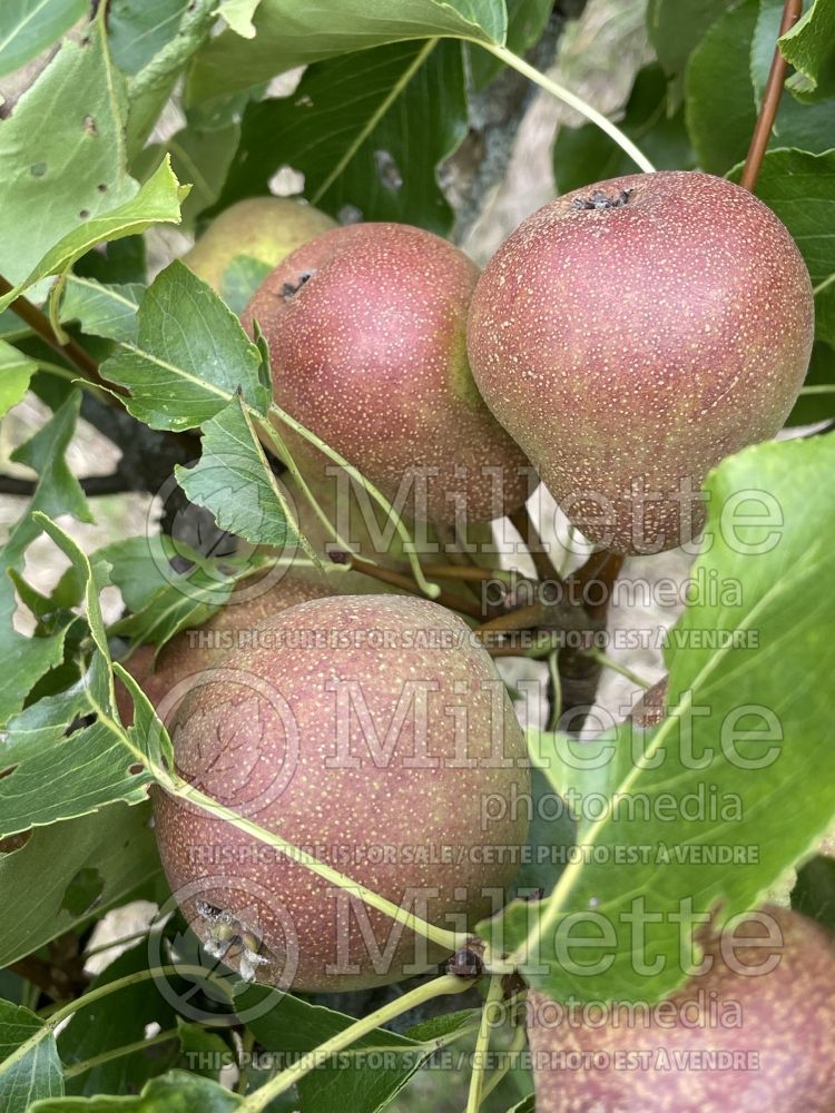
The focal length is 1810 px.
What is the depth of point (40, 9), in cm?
36.7
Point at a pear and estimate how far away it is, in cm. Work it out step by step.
Position in the image: (642, 345)
Opposite edges: (579, 529), (703, 175)
Apparent size = √((703 − 579)² + (529 − 175)²) = 375 px
Real size ≈ 6.2 cm
Depth = focal length × real size / apparent size = 1810 × 6.2 / 375 = 29.9 cm
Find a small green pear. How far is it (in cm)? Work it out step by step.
Position in the image: (255, 235)
Opposite edges: (183, 260), (323, 213)
Apparent size = √((323 − 183)² + (260 − 213)²) = 148 px
Real size ≈ 3.2 cm
Depth = focal length × real size / apparent size = 1810 × 3.2 / 148 = 39.1 cm
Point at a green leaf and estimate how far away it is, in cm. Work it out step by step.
Position in the image: (363, 135)
Opposite edges: (232, 168), (465, 106)
Apparent size = √((465 − 232)² + (168 − 106)²) = 241 px
Real size ≈ 5.6 cm
Depth = focal length × real size / apparent size = 1810 × 5.6 / 241 = 42.1 cm
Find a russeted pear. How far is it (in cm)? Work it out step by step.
Position in the image: (345, 793)
Opposite edges: (252, 976), (435, 606)
Apparent size = √((435 − 252)² + (976 − 606)²) = 413 px
Real size ≈ 6.8 cm
Depth = focal length × real size / apparent size = 1810 × 6.8 / 413 = 29.8 cm
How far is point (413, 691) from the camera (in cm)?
30.2
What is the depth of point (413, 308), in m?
0.327
